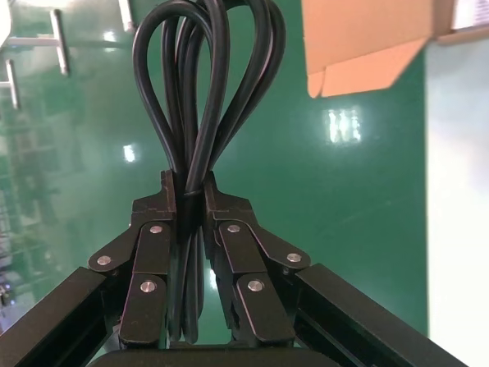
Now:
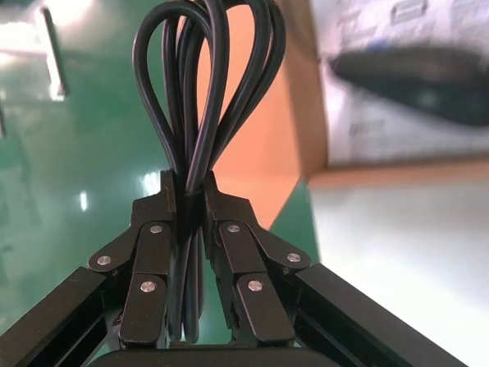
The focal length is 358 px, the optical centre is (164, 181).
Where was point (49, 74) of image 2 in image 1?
[120, 11]
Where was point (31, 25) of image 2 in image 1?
out of view
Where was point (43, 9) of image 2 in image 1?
out of view
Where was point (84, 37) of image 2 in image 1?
out of view
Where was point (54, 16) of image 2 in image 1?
out of view
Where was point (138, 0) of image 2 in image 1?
out of view
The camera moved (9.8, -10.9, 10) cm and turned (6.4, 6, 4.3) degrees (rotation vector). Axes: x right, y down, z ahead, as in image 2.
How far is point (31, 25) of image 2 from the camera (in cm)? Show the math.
In image 1: out of view, so can't triangulate
Depth by eye: about 194.9 cm
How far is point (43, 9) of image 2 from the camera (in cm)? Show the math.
In image 1: out of view, so can't triangulate
Depth by eye: about 184.2 cm
